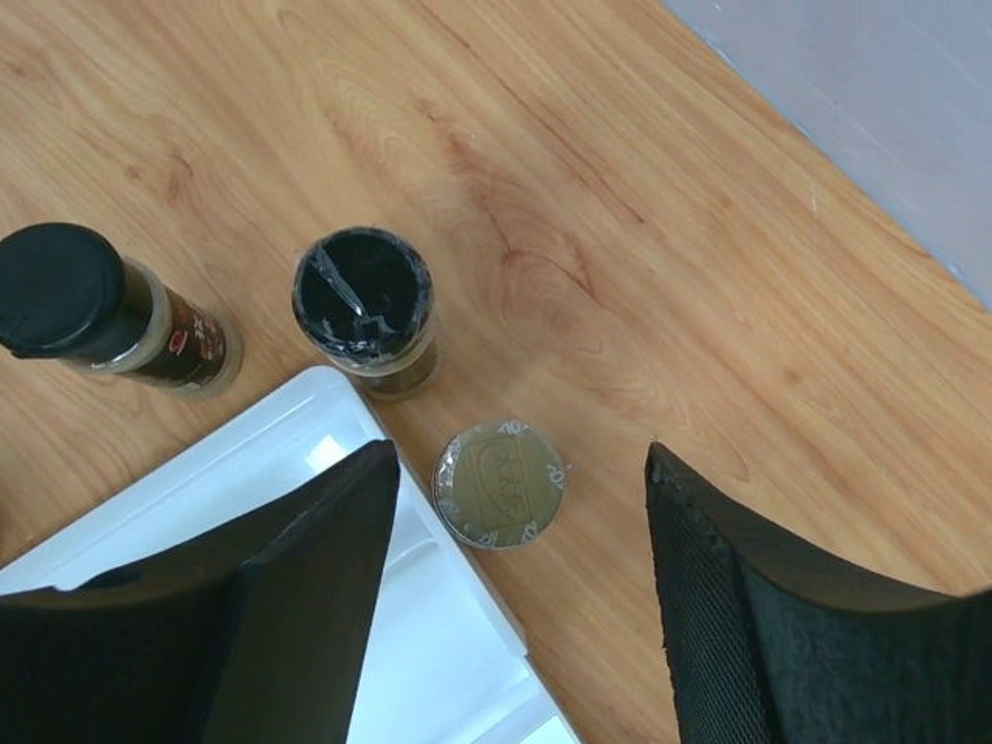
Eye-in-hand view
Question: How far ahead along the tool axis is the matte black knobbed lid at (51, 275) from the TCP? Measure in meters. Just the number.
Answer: 0.062

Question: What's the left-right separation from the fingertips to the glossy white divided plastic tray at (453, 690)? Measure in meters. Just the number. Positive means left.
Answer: 0.030

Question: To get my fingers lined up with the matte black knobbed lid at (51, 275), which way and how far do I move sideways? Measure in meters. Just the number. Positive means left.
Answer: 0.136

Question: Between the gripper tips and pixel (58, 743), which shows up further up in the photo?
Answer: the gripper tips

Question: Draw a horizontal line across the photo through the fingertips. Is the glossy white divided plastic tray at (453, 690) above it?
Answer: no

